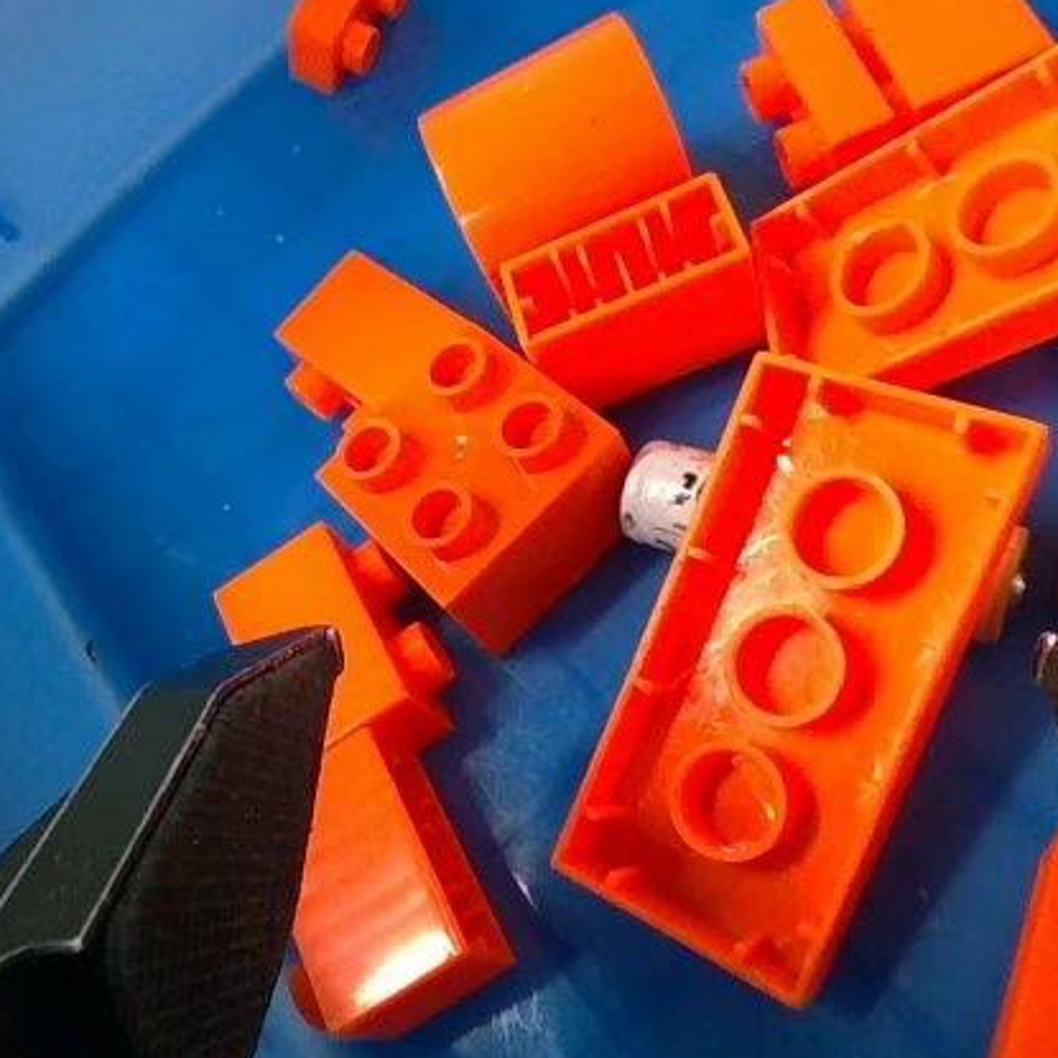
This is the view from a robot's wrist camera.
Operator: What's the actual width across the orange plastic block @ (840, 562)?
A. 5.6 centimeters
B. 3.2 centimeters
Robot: B.
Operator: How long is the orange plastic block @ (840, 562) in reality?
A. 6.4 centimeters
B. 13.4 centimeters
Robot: A.
